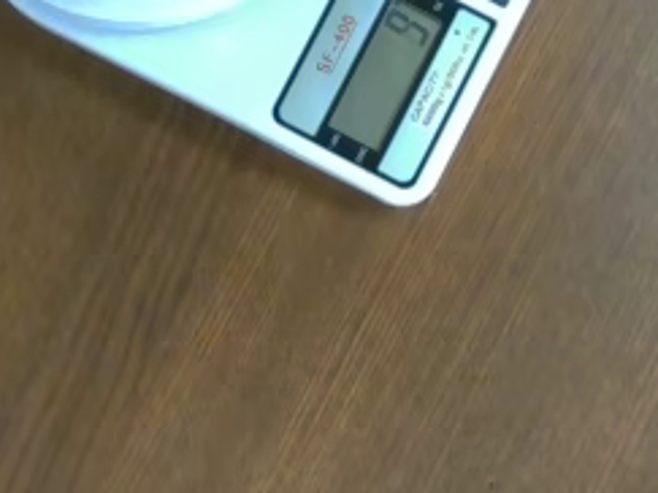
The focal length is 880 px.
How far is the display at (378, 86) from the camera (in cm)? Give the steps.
True size ≈ 5.1 cm
Endpoints: (352, 136), (420, 10)
Size in the image = sqrt((420 - 352)^2 + (136 - 10)^2) = 143 px
Depth = focal length * true size / size in the image = 880 * 5.1 / 143 = 31.4 cm
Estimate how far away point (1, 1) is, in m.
0.340
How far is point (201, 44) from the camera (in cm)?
30.7
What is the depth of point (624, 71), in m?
0.320
